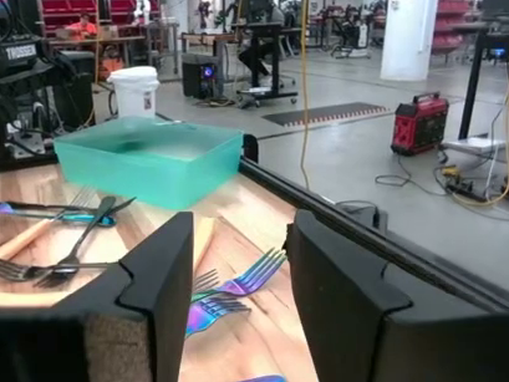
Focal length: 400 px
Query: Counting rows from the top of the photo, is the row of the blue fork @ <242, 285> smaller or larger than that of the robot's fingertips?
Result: larger
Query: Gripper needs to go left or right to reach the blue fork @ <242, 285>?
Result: right
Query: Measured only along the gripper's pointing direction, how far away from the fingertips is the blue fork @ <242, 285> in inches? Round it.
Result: 9 inches
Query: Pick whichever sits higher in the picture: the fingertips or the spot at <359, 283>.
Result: the fingertips
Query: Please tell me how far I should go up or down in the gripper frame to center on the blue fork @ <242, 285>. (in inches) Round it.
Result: 7 inches down
